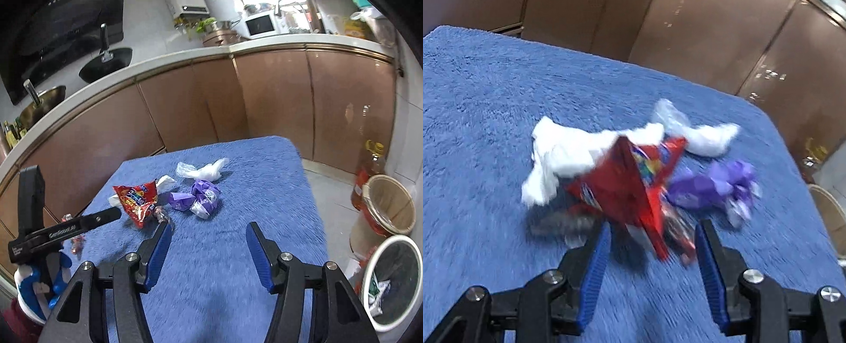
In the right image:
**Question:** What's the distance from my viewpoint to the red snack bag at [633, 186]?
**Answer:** 14.7 cm

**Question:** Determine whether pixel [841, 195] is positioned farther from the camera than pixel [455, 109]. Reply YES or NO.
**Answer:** YES

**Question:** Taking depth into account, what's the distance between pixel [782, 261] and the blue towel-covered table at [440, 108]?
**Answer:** 37.9 cm

